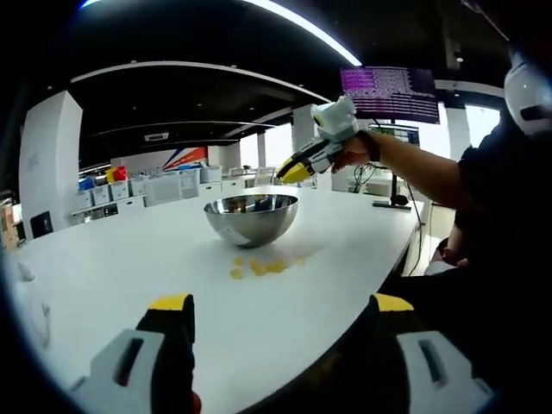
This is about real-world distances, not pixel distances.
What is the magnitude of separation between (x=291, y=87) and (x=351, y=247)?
3.978 m

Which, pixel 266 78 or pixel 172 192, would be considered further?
pixel 266 78

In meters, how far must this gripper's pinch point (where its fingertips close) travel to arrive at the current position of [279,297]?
0.113

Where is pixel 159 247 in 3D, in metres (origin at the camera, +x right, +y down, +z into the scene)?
(-0.307, 0.091, 0.371)

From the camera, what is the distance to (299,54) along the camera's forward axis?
7.302ft

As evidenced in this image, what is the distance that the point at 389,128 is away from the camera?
87.5cm

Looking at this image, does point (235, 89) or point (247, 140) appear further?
point (247, 140)

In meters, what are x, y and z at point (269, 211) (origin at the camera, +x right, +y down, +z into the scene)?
(-0.022, 0.002, 0.301)

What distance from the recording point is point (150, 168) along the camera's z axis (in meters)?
5.741

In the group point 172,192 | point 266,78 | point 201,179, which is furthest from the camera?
point 266,78

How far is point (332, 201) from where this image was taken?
78.6cm

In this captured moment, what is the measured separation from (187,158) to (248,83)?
4263 millimetres

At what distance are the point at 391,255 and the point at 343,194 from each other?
70.7 centimetres

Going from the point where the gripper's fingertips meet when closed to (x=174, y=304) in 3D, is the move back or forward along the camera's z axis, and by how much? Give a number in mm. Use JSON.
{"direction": "back", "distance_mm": 42}

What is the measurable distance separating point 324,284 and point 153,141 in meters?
7.412

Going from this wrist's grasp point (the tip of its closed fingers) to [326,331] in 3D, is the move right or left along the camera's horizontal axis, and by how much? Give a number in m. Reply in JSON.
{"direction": "right", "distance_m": 0.048}

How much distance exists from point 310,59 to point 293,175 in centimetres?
330.6

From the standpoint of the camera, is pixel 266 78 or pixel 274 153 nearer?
pixel 266 78

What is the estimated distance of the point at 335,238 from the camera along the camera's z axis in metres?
0.394

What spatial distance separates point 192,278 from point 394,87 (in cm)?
125.0

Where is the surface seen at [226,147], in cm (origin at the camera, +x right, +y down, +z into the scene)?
(-203.8, -226.4, 612.0)

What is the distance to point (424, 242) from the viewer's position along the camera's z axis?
1889mm

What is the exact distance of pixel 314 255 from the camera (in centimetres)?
32.4

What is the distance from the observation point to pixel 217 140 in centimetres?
593.4

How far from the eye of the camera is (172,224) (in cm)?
55.0

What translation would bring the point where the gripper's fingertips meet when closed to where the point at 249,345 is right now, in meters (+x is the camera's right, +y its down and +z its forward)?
(-0.030, 0.083, 0.018)

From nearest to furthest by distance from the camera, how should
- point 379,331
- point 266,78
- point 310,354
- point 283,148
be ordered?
point 379,331, point 310,354, point 266,78, point 283,148
